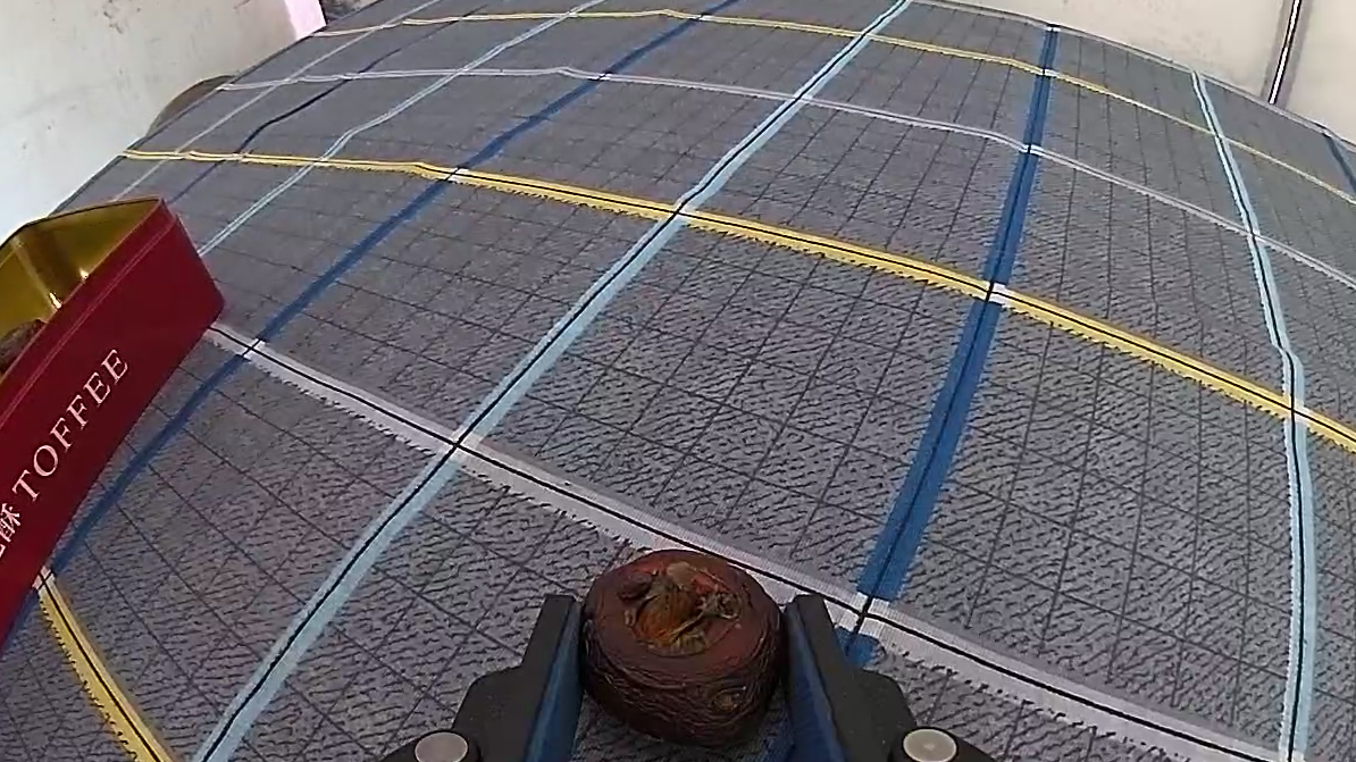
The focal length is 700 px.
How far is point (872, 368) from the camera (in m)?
0.17
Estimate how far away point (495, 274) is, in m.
0.21
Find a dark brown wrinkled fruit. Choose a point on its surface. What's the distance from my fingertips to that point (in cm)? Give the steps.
Where the fingertips would meet: at (689, 631), depth ≈ 12.9 cm
Dark brown wrinkled fruit: at (684, 637), depth ≈ 10.8 cm
Ahead = object depth − fingertip depth = 10.8 − 12.9 = -2.1 cm
Right of the fingertips ≈ -0.1 cm
Down from the fingertips ≈ -0.5 cm
Straight-line distance = √(ahead² + right² + down²) = √((-2.1)² + (-0.1)² + (-0.5)²) = 2.2 cm
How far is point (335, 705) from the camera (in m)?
0.12
